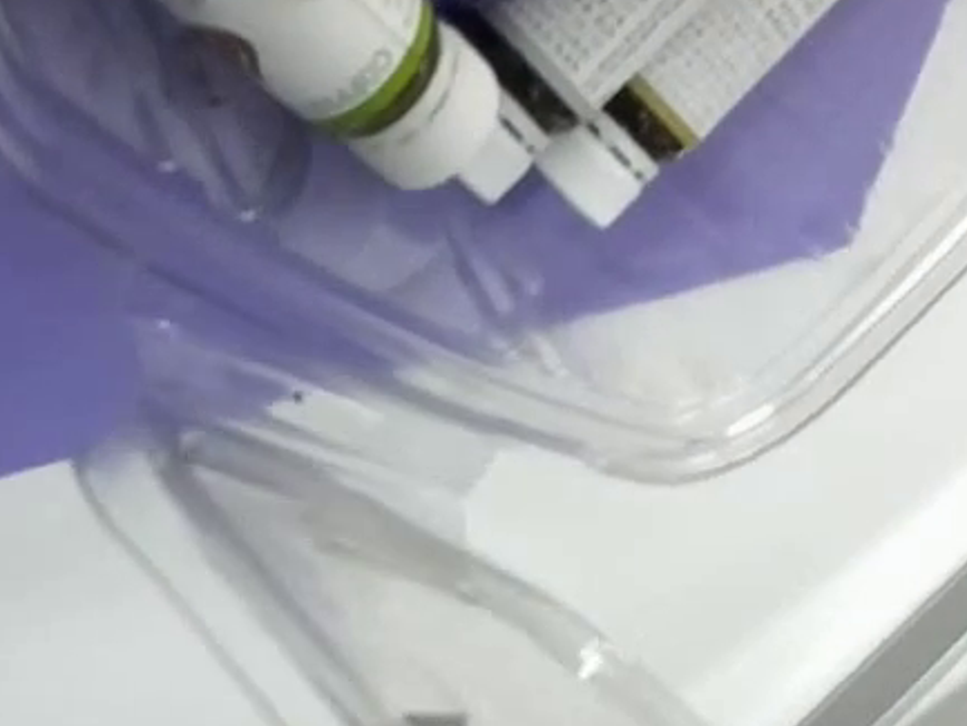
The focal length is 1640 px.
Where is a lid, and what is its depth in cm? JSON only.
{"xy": [445, 130], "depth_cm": 22.6}
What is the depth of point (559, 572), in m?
0.40
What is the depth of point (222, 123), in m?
0.24
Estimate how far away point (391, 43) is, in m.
0.21
